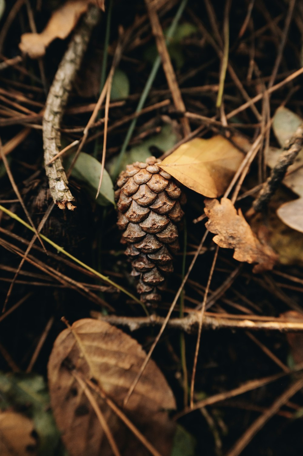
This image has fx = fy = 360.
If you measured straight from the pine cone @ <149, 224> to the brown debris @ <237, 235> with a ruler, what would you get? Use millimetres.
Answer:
45 millimetres
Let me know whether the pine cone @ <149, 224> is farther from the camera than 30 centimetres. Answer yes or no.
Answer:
no
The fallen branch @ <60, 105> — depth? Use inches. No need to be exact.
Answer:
8 inches
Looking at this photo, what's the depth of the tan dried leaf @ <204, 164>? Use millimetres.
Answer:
187 millimetres
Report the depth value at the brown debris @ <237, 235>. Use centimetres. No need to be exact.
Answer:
18 centimetres
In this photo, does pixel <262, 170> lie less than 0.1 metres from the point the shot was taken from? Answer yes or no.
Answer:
no
